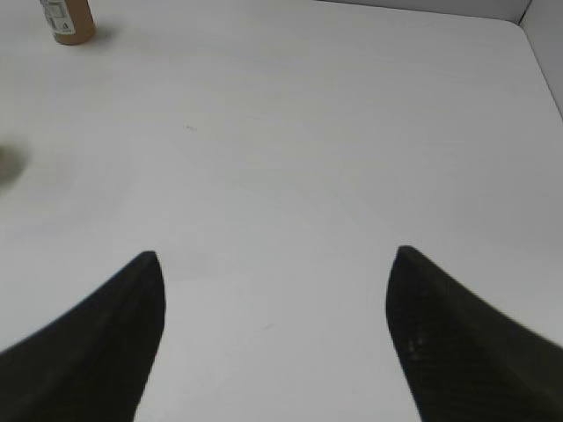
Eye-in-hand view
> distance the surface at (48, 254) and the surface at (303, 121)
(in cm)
It comes to 26.7 cm.
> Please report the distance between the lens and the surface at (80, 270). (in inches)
It's roughly 13.5 in from the lens.
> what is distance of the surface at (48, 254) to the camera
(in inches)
I'd estimate 13.8 in.
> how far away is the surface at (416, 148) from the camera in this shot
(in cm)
Close to 43.8 cm.
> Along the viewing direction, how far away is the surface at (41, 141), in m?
It's 0.426 m away.
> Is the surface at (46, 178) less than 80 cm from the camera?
Yes
